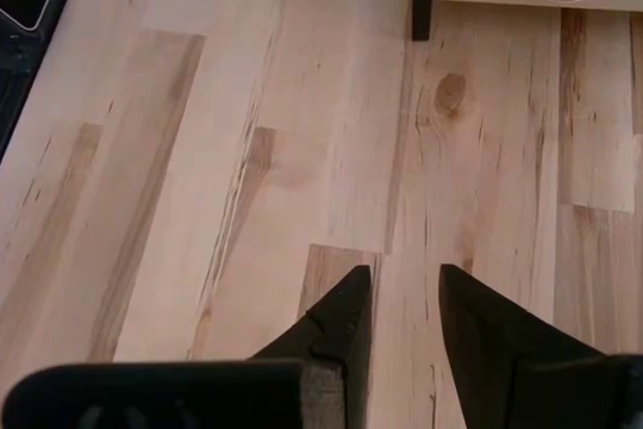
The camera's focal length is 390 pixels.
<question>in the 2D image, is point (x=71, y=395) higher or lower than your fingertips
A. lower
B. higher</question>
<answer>A.</answer>
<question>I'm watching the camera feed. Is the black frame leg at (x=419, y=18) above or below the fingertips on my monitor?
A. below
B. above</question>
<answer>B.</answer>
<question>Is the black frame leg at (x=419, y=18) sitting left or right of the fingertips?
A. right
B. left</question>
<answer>A.</answer>
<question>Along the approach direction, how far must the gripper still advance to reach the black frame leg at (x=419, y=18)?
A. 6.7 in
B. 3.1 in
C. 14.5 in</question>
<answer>A.</answer>
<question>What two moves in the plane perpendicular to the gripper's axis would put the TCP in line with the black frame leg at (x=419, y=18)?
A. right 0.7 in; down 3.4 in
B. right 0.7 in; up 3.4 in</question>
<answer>B.</answer>
